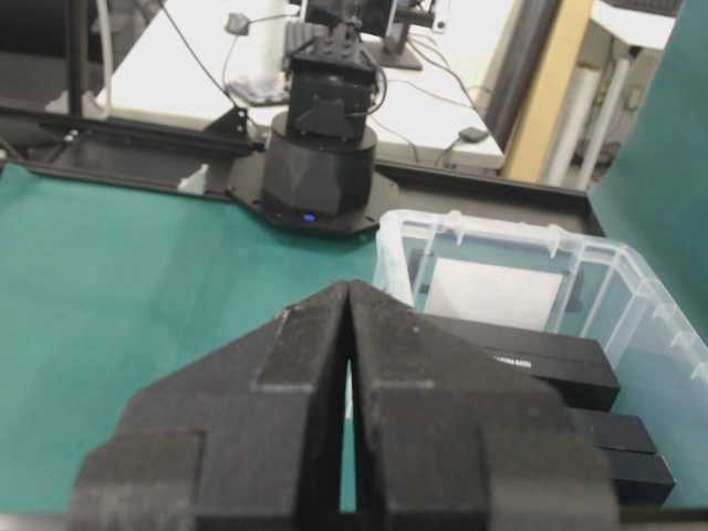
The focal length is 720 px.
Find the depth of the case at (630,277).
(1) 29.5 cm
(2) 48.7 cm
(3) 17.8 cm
2
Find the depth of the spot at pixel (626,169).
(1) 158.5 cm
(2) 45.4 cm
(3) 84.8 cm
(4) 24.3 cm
3
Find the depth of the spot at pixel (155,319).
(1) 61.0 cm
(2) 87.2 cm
1
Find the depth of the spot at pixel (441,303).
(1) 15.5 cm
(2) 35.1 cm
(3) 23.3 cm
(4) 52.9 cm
4
